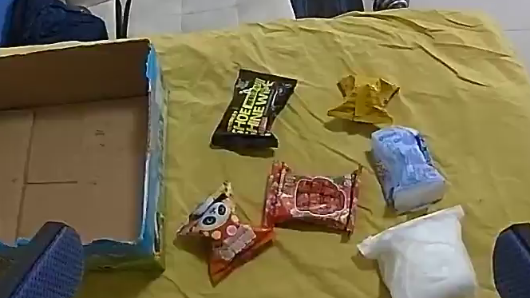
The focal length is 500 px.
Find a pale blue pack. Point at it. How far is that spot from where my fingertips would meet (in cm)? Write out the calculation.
Where the fingertips would meet: at (287, 221), depth ≈ 12.9 cm
Pale blue pack: at (407, 168), depth ≈ 56.9 cm
Forward = object depth − fingertip depth = 56.9 − 12.9 = 44.0 cm
Right of the fingertips ≈ 14.7 cm
Down from the fingertips ≈ 6.2 cm
Straight-line distance = √(forward² + right² + down²) = √(44.0² + 14.7² + 6.2²) = 46.8 cm
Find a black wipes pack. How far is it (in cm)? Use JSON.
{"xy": [252, 109], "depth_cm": 63.7}
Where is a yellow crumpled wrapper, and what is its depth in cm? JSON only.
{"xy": [361, 97], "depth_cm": 63.5}
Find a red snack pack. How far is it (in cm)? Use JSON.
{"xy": [314, 197], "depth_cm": 57.0}
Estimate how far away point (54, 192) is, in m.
0.567
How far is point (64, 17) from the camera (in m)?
1.098
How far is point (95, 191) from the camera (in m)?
0.571
